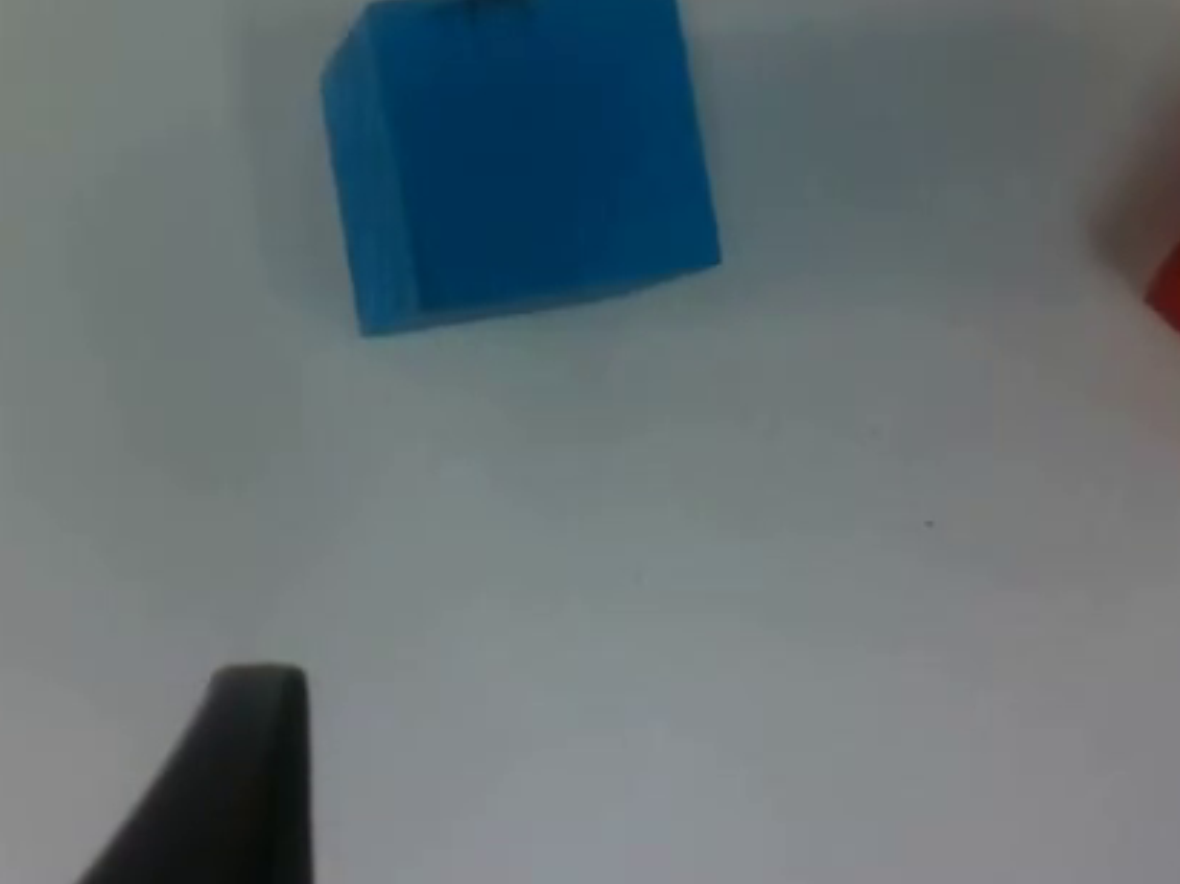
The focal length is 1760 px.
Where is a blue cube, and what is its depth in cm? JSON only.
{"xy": [516, 159], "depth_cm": 27.2}
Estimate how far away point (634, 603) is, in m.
0.32
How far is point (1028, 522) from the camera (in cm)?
33.2
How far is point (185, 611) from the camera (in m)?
0.30
